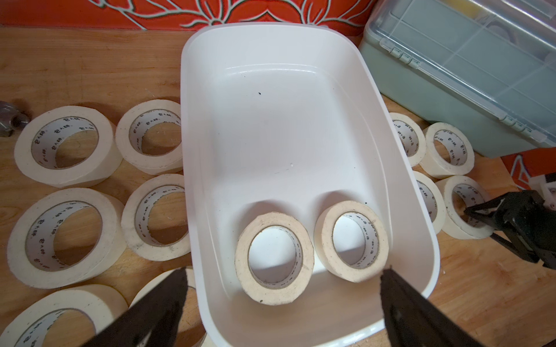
Operator: Sideways direction to move the gripper toward the art tape roll seen at (62, 122)?
Robot: Left
Operator: From the wrist camera's view, toward which side should the cream masking-tape roll seen at (97, 300) be moved to get in line with the gripper?
Robot: Right
Operator: which way does the cream masking-tape roll seen at (97, 300) move in the image to get to the art tape roll seen at (62, 122), up or down?
Robot: Up
